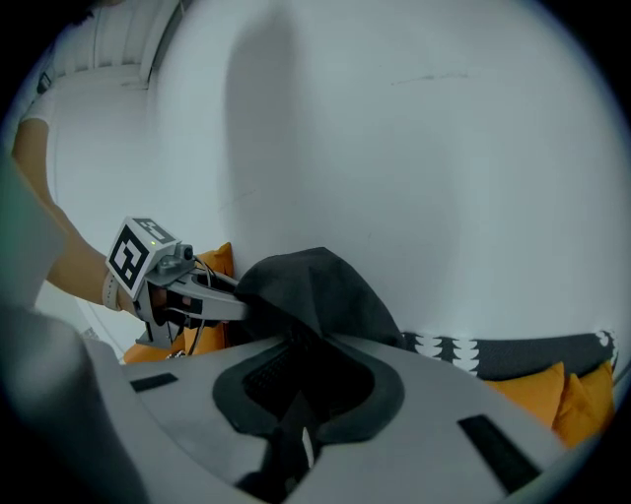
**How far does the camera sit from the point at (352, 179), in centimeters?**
18.9 cm.

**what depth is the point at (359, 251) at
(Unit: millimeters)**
220 mm.

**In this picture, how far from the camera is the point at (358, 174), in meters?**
0.182 m.

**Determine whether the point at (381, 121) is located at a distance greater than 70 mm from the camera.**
Yes.

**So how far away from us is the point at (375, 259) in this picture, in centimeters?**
21.1 cm.

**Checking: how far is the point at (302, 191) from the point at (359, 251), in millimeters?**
135 mm.

